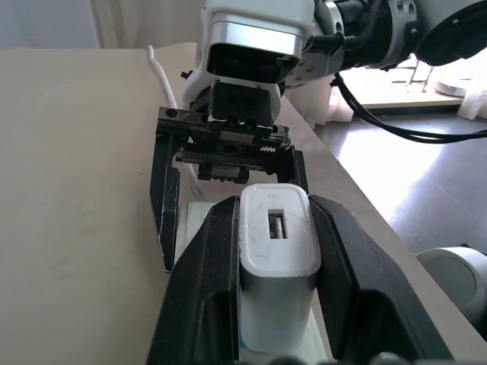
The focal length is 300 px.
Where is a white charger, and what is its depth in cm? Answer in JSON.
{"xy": [279, 247], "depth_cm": 8.1}
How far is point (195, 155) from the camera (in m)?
0.176
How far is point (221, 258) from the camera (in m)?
0.068
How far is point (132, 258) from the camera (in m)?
0.175
